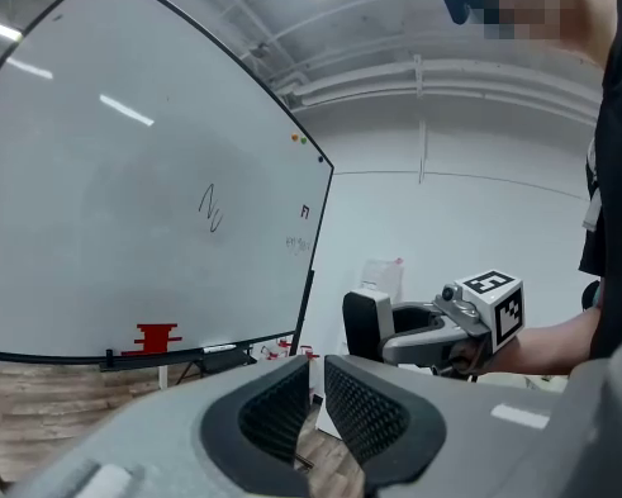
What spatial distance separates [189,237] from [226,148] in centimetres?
27.7

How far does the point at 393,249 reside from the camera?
4.688ft

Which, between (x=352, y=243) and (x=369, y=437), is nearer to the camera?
(x=369, y=437)

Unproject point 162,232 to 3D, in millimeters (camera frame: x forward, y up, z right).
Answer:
(397, 45, -355)

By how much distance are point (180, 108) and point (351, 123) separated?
2.018 metres

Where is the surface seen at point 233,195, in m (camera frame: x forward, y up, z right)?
(0.556, 0.164, -0.234)

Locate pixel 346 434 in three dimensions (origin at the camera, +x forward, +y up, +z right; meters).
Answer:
(0.072, -0.094, 0.018)

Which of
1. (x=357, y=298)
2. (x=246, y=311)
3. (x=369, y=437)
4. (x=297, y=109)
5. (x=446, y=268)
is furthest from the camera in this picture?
(x=297, y=109)

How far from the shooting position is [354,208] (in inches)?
65.75

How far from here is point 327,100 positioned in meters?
1.733

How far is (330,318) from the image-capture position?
4.939ft

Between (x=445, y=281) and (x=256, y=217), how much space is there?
4.343 ft

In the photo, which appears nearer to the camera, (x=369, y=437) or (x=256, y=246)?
(x=369, y=437)

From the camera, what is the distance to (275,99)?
2.054ft

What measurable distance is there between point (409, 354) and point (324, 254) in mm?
1516

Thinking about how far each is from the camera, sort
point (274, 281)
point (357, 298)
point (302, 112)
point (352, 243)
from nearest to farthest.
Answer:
point (357, 298), point (274, 281), point (352, 243), point (302, 112)

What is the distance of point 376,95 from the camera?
1493 millimetres

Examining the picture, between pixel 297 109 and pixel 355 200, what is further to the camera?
pixel 297 109

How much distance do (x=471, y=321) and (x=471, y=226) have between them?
147.8 centimetres

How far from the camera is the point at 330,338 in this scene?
145.5cm

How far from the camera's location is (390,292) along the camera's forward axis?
119.5 cm

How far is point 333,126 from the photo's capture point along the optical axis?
2.028 meters

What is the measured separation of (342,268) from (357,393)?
1525mm
